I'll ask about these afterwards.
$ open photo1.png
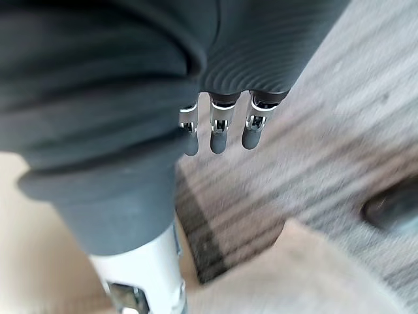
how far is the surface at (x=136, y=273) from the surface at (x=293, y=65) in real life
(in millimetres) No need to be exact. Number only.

93

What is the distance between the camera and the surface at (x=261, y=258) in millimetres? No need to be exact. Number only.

334

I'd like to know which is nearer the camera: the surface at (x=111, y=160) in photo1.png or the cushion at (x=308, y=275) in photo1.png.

surface at (x=111, y=160) in photo1.png

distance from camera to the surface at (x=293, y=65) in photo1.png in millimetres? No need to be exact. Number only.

75

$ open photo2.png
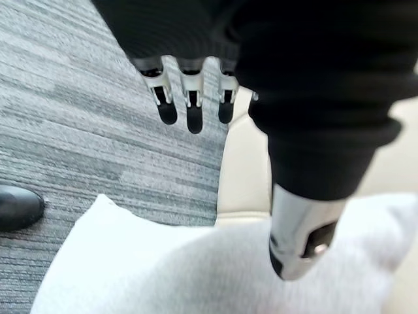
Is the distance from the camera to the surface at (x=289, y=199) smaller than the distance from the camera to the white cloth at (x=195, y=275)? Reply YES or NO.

YES

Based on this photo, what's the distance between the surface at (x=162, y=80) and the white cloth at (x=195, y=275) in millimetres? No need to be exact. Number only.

129

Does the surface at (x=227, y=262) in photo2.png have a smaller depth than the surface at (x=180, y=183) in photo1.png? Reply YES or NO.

YES

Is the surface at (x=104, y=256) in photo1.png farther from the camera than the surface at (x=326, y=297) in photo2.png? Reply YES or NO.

NO

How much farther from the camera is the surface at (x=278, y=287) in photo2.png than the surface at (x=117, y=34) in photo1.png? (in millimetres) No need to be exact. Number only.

63

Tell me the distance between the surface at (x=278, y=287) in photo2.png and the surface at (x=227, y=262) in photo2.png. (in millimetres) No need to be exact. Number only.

28

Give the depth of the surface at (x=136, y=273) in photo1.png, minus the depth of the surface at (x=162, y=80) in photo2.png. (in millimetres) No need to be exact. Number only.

-79

